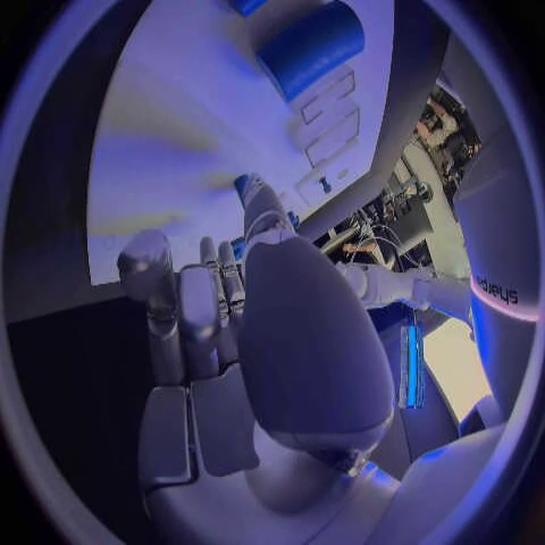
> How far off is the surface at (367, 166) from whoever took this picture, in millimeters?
260 millimeters
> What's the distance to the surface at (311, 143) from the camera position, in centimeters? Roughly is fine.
12 centimeters
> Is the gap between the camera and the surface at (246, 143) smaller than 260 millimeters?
yes
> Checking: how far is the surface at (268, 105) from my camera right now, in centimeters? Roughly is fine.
9 centimeters
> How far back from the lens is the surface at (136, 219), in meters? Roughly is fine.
0.10 meters
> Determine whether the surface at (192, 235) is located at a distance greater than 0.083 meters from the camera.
yes
